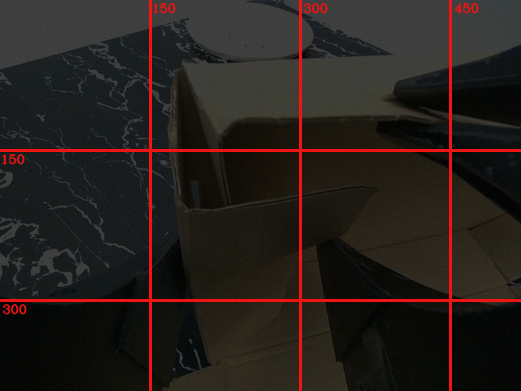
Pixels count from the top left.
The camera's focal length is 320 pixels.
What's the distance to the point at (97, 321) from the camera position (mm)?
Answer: 65 mm
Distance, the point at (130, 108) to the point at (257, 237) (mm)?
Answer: 344 mm
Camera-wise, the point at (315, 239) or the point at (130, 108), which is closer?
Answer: The point at (315, 239)
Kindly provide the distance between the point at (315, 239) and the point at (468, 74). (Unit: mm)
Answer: 71 mm
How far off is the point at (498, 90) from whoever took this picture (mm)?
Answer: 83 mm
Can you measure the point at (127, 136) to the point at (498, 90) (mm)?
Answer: 346 mm
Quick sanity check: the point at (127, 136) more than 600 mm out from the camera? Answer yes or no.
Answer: No
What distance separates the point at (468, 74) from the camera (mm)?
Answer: 88 mm
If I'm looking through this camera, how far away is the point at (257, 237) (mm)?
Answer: 105 mm
